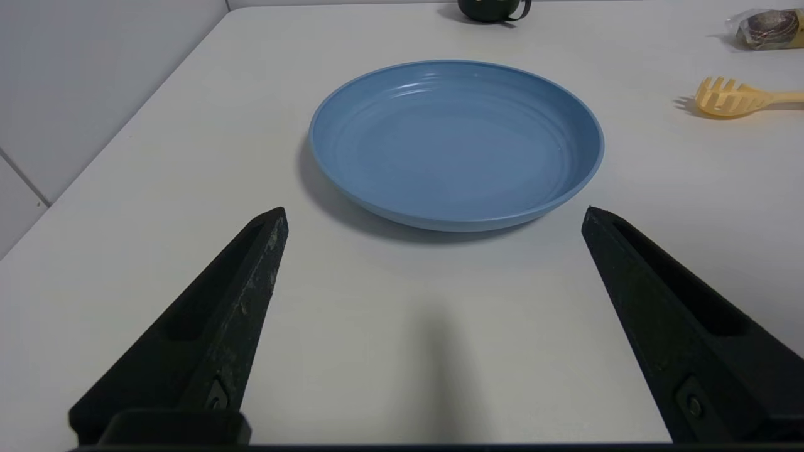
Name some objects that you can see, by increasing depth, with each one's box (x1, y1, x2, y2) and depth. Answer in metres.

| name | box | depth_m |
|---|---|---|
| blue plate | [309, 60, 604, 232] | 0.297 |
| yellow pasta fork | [695, 77, 804, 116] | 0.317 |

